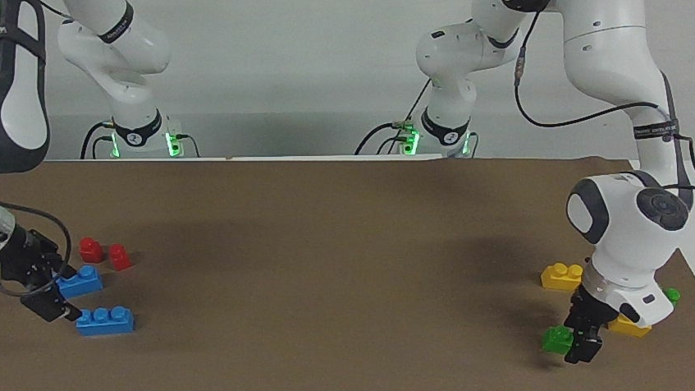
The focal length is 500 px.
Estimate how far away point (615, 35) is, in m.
0.73
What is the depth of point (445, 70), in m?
1.14
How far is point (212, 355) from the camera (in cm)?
94.2
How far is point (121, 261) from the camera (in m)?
1.04
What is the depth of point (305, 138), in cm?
202.2
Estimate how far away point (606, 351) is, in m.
0.96
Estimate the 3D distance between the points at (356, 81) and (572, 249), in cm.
102.4
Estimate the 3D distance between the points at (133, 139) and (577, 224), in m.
1.03
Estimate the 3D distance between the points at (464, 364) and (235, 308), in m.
0.45
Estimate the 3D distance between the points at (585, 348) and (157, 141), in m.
1.08
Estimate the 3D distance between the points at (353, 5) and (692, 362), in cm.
130.2
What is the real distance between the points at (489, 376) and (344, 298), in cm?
30.6
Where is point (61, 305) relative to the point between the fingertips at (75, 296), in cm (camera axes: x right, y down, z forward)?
1.2, 0.8, -7.1
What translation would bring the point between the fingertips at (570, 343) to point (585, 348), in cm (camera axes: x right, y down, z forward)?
-3.1, -0.9, -10.2
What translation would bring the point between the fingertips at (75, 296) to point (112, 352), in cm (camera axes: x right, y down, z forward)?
1.8, 11.5, 11.9
